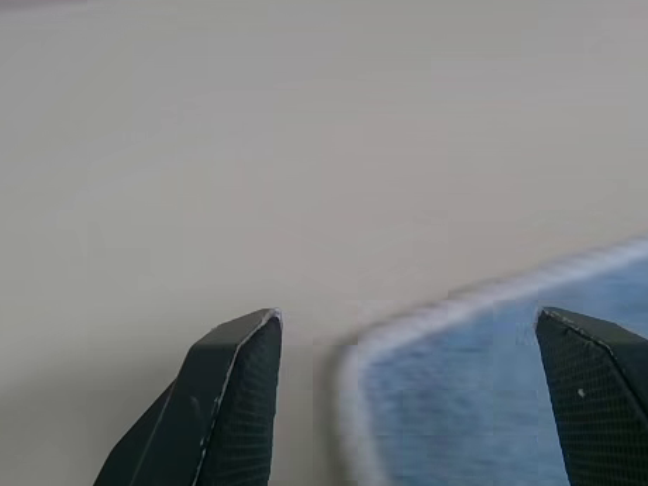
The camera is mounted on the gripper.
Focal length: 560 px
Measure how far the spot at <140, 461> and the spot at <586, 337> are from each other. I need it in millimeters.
63 millimeters
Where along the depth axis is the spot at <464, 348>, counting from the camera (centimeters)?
14.6 centimeters
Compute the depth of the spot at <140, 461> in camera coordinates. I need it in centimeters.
6.2 centimeters
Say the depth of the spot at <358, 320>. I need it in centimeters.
15.4 centimeters
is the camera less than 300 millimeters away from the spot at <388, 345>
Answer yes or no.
yes
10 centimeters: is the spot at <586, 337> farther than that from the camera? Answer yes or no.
no
